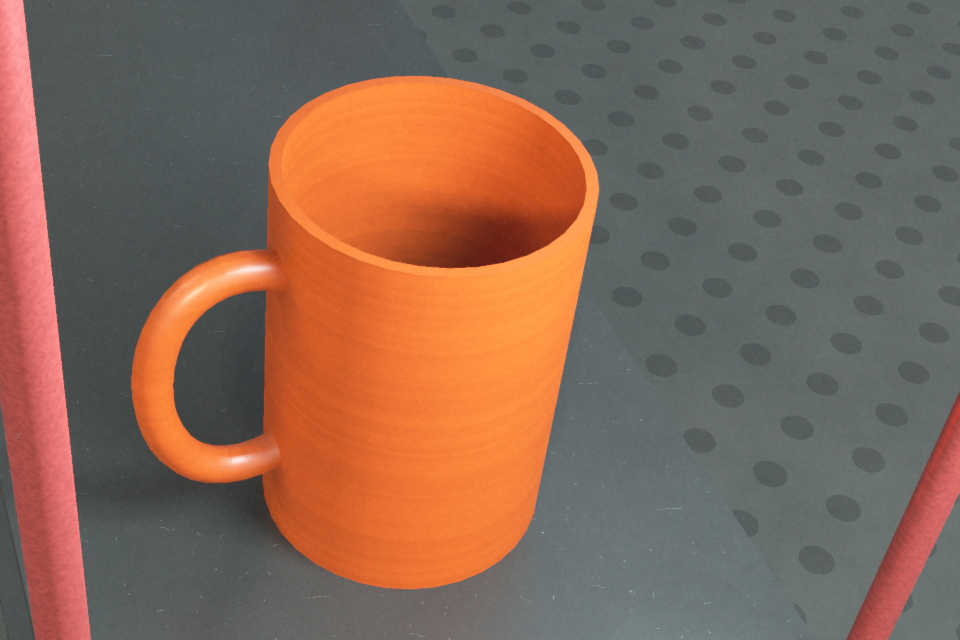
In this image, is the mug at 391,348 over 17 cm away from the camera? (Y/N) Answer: Y
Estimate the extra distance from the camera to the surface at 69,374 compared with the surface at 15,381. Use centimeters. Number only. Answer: 23.9
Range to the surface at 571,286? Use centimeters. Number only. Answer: 36.4
